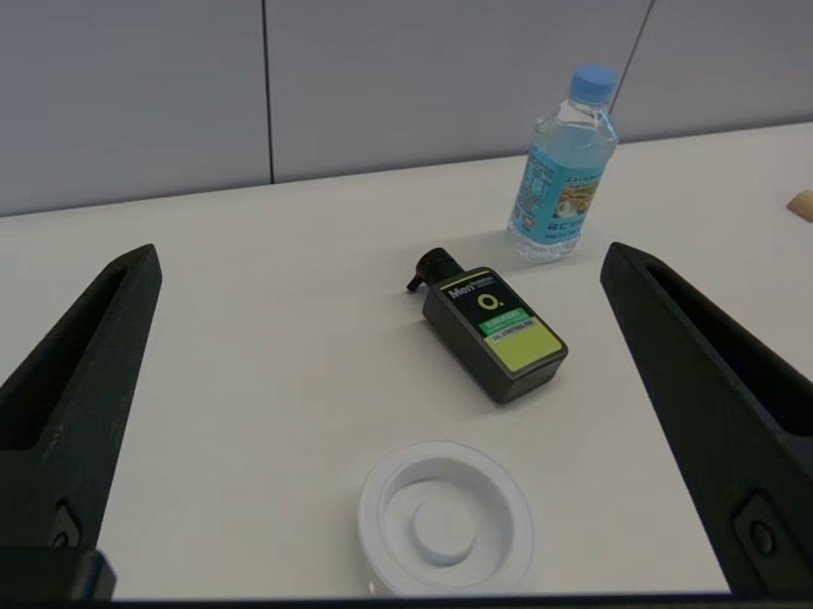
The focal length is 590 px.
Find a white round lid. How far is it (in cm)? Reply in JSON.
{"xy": [442, 521], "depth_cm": 35.1}
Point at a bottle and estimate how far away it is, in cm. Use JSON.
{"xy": [576, 138], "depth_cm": 46.4}
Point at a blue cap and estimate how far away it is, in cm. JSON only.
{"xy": [593, 82], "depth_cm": 44.1}
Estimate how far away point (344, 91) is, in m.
0.583
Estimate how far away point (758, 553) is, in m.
0.077
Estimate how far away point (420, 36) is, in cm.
56.2
